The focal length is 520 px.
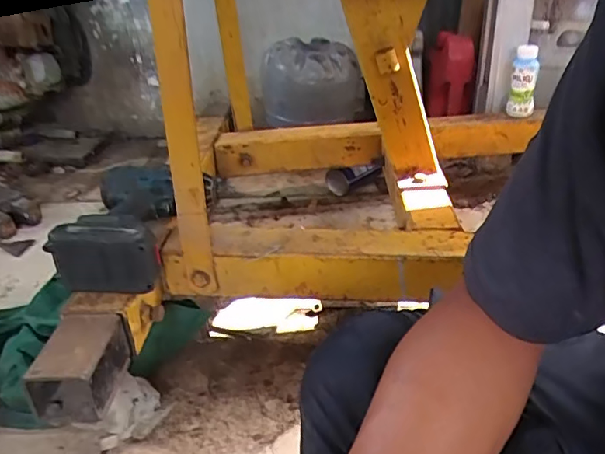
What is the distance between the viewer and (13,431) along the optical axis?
65.2 cm

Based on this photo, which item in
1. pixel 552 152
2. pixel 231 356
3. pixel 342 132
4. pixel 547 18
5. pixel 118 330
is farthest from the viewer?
pixel 547 18

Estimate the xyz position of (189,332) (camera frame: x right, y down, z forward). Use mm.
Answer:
(-155, 146, 741)

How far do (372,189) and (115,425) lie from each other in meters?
0.74

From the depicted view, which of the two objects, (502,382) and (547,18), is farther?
(547,18)

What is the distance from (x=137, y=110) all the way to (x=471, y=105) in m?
0.85

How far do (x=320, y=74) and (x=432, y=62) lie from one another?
0.26m

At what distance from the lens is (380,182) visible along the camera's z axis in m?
1.18

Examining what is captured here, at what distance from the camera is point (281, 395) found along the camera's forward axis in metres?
0.69

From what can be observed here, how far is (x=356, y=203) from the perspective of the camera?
1.13 m

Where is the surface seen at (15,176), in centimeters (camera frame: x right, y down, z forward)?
(-65.3, -11.4, 124.8)

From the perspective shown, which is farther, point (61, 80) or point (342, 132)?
point (61, 80)

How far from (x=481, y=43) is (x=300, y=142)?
0.50m

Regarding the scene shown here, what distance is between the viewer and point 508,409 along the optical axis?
13.31 inches

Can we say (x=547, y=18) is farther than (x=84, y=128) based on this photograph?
No

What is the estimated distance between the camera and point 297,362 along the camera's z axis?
741 mm

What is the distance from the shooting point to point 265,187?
3.910 feet

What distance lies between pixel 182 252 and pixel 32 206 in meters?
0.54

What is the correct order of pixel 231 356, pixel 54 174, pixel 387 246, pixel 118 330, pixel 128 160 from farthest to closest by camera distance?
1. pixel 128 160
2. pixel 54 174
3. pixel 231 356
4. pixel 387 246
5. pixel 118 330

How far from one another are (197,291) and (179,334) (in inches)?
2.96

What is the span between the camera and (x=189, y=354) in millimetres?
765

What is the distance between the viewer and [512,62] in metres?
1.00

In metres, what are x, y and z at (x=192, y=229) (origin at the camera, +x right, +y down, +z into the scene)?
(-0.138, 0.003, 0.679)
